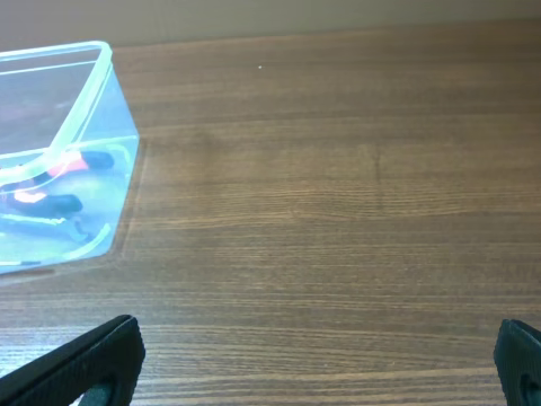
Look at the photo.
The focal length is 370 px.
1. In this image, how far are the gripper's fingertips from the container seen at (x=35, y=227)?
31.7 cm
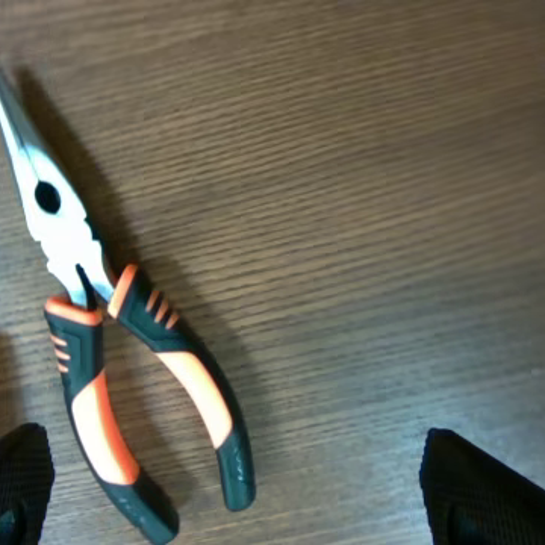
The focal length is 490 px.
2. In this image, how far are the gripper's fingertips from the pliers seen at (x=138, y=305)?
7.2 cm
